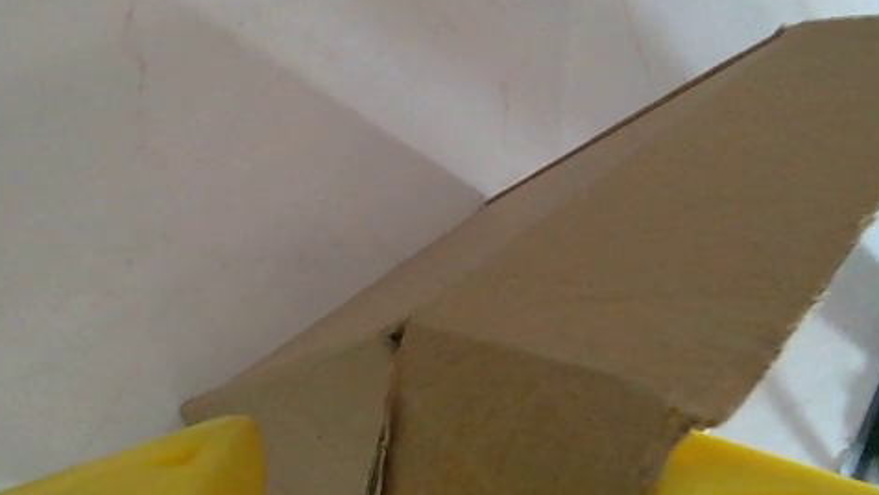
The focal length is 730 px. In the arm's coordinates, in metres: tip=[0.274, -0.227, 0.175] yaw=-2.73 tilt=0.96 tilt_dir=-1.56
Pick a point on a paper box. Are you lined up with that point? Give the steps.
Paper box: at (477, 423)
Where the gripper would land if it went straight down: (430, 453)
Gap right in the picture ≈ 0.004 m
Gap up in the picture ≈ 0.004 m
Picture right, in the arm's axes = (cos(yaw), sin(yaw)) = (cos(-2.73), sin(-2.73)) = (-0.916, -0.400)
Picture up, in the arm's axes = (-sin(yaw), cos(yaw)) = (0.400, -0.916)
Move = gap right × picture right + gap up × picture up = 0.004 × (-0.916, -0.400) + 0.004 × (0.400, -0.916) = (-0.002, -0.005) m
Goal = tip + move = (0.274, -0.227) + (-0.002, -0.005) = (0.272, -0.232) m
Distance to move = √((-0.002)² + (-0.005)²) = 0.005 m
Lined up (within 0.02 m)? 0.005 < 0.02, so yes
